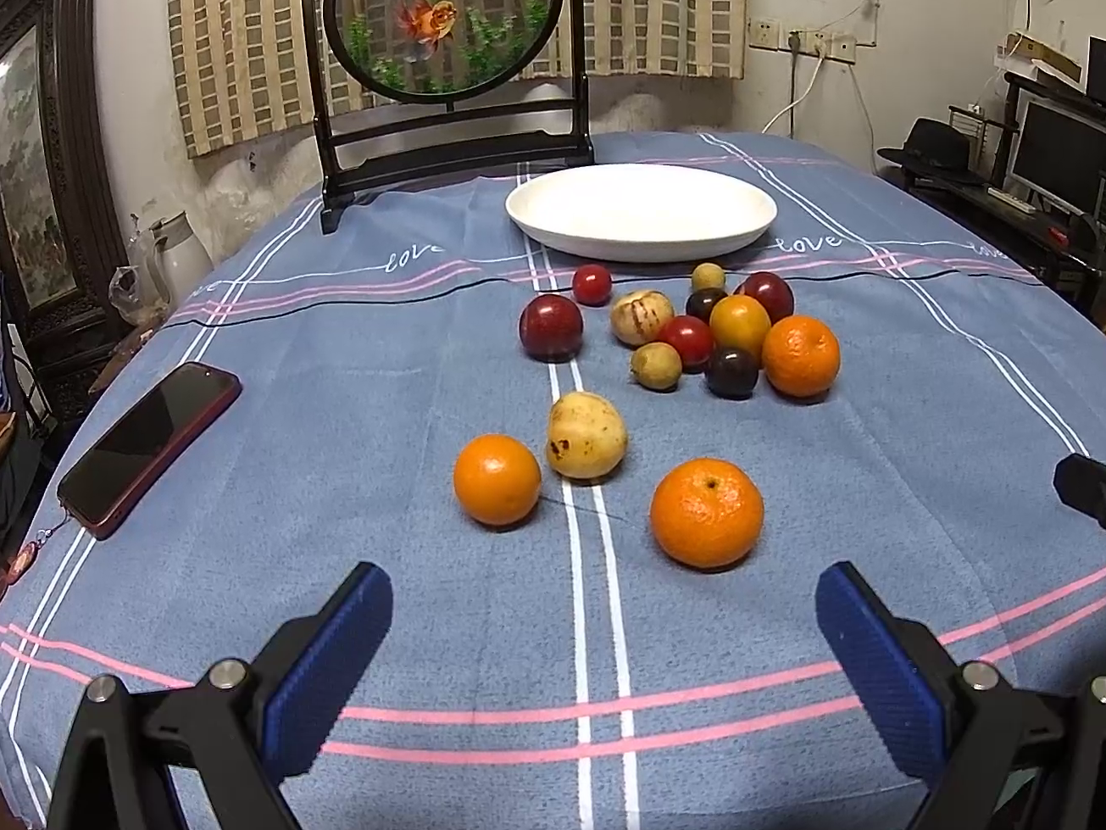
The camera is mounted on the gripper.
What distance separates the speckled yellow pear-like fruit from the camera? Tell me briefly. 22.1 cm from the camera.
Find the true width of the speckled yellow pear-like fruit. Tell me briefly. I'd estimate 3.6 cm.
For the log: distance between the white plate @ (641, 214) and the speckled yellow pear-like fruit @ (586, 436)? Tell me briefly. Around 34.9 cm.
